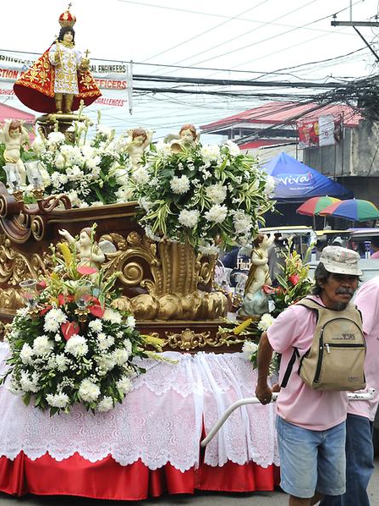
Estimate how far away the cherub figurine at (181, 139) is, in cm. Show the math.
Endpoints: (170, 147), (197, 129)
Actual size: about 23.7 cm
Size in pixels = sqrt((197 - 170)^2 + (147 - 129)^2) = 32 px
Focal length: about 930 px
Depth = focal length * actual size / size in pixels = 930 * 23.7 / 32 = 688.8 cm
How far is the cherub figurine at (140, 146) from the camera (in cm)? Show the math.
Endpoints: (142, 128), (133, 168)
Actual size: about 36.3 cm
Size in pixels = sqrt((142 - 133)^2 + (168 - 128)^2) = 41 px
Depth = focal length * actual size / size in pixels = 930 * 36.3 / 41 = 823.4 cm
